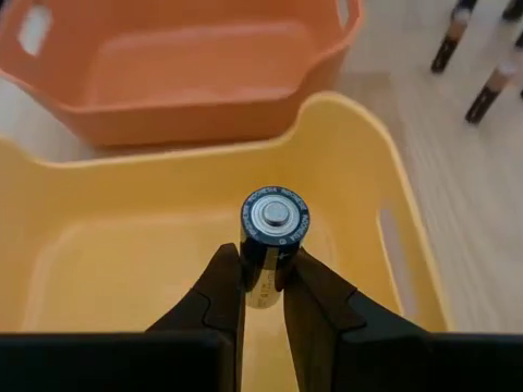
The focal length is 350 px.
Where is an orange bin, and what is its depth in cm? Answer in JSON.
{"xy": [150, 71], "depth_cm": 28.1}
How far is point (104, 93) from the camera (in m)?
0.274
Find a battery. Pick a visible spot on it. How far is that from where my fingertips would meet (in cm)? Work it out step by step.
Where the fingertips would meet: pixel (270, 261), depth ≈ 11.0 cm
Battery: pixel (274, 208), depth ≈ 7.8 cm
Ahead = object depth - fingertip depth = 7.8 - 11.0 = -3.2 cm
Right of the fingertips ≈ -0.2 cm
Down from the fingertips ≈ -1.7 cm
Total distance = √(ahead² + right² + down²) = √((-3.2)² + (-0.2)² + (-1.7)²) = 3.6 cm
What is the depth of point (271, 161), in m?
0.185
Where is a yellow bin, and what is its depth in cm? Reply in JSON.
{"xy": [36, 245], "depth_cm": 20.6}
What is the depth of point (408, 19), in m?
0.283
